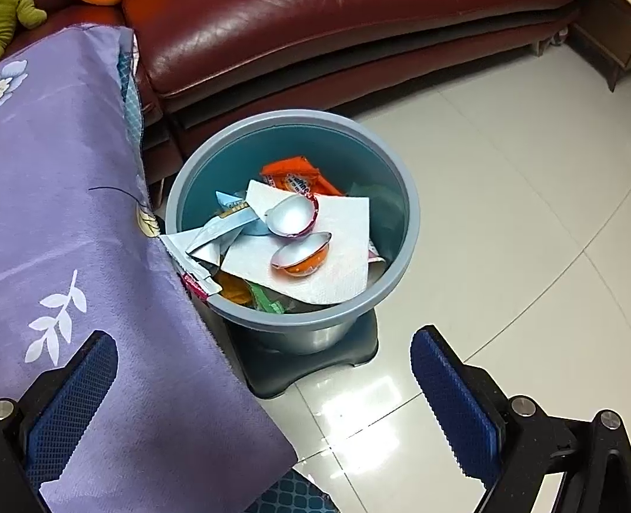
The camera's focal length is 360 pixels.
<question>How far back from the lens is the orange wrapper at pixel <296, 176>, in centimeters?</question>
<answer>39 centimeters</answer>
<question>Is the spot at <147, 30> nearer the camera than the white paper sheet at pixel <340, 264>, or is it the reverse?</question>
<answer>the white paper sheet at pixel <340, 264></answer>
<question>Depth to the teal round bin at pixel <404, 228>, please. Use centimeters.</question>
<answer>32 centimeters</answer>
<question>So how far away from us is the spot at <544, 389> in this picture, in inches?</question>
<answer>25 inches</answer>
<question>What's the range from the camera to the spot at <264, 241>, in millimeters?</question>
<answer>348 millimeters</answer>
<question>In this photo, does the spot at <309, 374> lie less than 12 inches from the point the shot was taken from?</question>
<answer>no</answer>
